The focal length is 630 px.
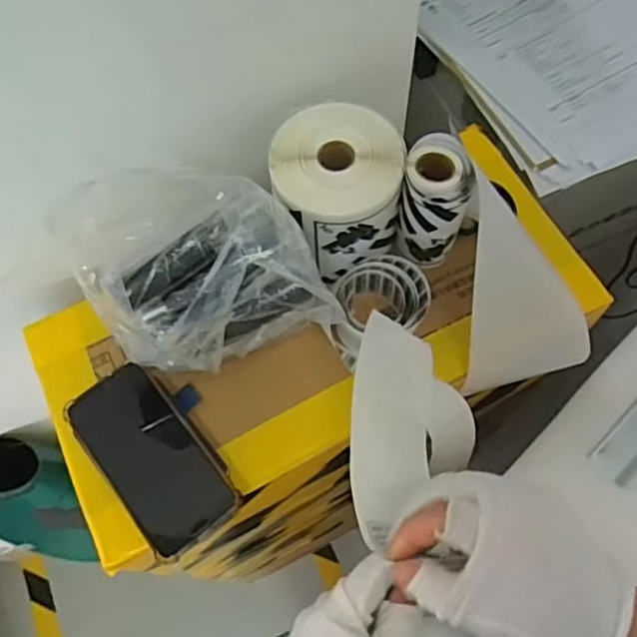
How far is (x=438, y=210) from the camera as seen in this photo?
477 millimetres

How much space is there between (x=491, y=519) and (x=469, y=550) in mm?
20

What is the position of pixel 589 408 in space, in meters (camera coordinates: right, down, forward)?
(0.261, 0.087, 0.605)

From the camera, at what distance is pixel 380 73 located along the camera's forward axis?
0.566 metres

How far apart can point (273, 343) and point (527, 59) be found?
49.5 centimetres

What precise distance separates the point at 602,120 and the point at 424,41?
23.1 cm

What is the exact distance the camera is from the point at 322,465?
1.820 feet

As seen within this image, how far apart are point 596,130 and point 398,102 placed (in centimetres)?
28.6

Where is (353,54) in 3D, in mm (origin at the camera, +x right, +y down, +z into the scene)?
(32, -238, 567)

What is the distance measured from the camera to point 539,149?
708 millimetres

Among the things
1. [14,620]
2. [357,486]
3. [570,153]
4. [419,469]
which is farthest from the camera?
[14,620]

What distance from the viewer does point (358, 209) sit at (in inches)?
18.62

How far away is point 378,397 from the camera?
47.0 cm

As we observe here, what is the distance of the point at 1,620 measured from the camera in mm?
1398

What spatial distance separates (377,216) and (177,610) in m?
1.446

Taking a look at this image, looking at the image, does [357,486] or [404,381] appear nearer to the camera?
[357,486]

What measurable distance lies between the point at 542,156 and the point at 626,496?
369mm

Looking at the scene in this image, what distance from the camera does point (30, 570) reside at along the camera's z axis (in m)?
1.434

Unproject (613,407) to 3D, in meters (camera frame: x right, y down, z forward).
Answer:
(0.285, 0.086, 0.608)

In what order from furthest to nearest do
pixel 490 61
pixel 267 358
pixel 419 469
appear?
1. pixel 490 61
2. pixel 267 358
3. pixel 419 469

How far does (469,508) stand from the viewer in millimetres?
343

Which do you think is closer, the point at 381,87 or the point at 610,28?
the point at 381,87

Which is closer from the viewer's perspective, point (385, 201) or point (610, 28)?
point (385, 201)
